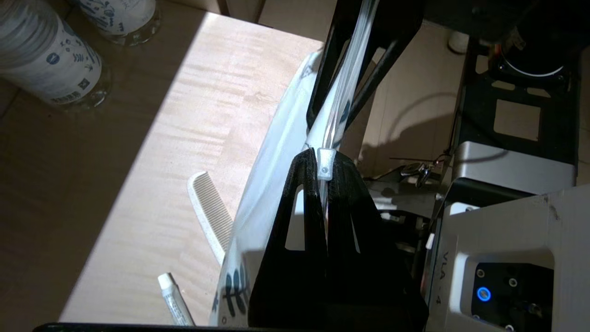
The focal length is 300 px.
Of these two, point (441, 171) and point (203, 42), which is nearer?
point (203, 42)

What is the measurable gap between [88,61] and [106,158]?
9.0cm

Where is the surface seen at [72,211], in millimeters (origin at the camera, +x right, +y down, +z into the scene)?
(-207, 38, 276)

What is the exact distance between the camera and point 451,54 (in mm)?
1164

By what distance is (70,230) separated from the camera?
272mm

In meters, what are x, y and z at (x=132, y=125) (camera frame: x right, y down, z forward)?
(-0.164, -0.046, 0.300)

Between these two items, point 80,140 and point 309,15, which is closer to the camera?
point 80,140

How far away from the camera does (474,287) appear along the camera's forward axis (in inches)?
14.33

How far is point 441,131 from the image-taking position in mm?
1081

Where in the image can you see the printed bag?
(272, 175)

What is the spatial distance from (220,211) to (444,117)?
1050 millimetres

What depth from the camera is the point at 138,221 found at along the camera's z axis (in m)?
0.27

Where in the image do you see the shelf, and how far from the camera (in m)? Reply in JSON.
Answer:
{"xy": [184, 115], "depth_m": 0.302}

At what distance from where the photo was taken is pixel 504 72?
411 mm

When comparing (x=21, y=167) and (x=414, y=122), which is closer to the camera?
(x=21, y=167)

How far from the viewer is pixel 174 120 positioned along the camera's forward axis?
0.30 metres

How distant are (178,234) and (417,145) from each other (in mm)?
968

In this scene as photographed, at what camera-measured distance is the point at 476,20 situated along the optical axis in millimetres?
126

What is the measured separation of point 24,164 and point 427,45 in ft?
4.18
